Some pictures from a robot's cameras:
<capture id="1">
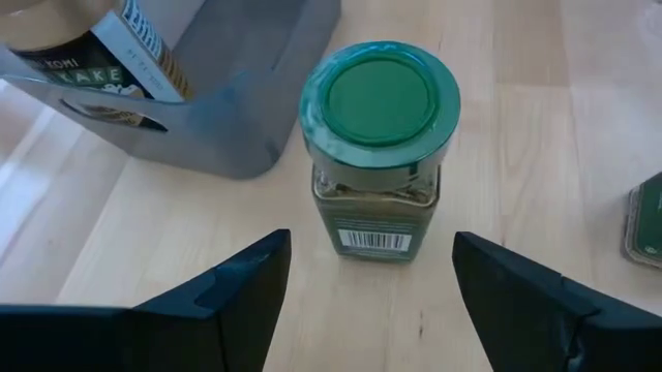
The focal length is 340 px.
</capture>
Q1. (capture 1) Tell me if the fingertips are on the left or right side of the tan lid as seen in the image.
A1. right

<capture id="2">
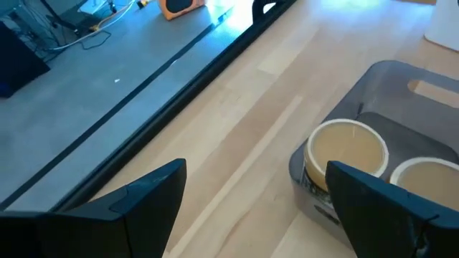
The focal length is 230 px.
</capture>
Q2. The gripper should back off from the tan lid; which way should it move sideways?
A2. left

